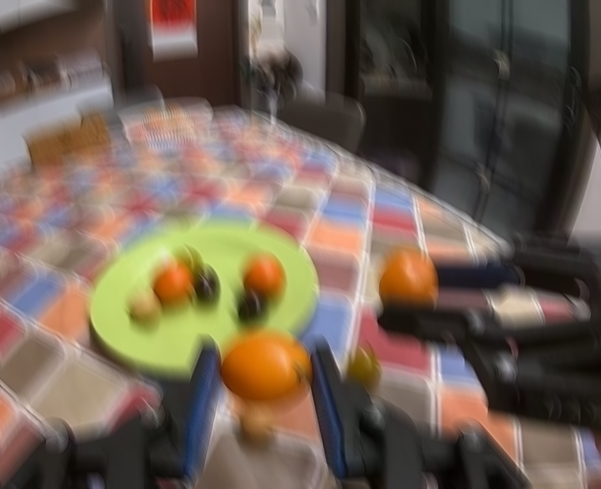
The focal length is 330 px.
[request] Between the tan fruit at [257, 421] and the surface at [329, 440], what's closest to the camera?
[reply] the surface at [329, 440]
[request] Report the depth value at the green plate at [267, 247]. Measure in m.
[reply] 0.357 m
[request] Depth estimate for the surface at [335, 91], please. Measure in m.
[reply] 1.900 m
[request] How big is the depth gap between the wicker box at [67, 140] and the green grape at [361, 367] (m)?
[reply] 0.497 m
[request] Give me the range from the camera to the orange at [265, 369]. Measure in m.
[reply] 0.104 m
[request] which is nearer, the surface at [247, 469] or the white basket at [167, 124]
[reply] the surface at [247, 469]
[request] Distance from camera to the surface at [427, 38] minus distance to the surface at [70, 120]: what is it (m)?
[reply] 1.142 m
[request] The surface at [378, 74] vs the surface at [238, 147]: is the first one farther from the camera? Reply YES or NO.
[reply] YES
